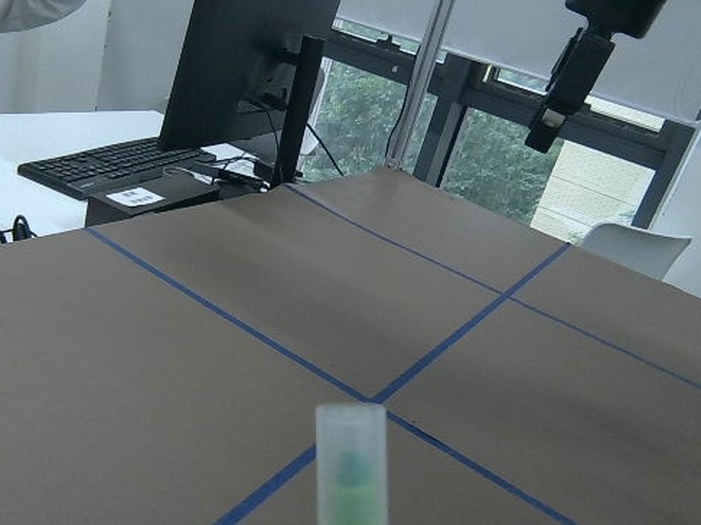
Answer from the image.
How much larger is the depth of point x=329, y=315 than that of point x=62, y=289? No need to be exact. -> 114 mm.
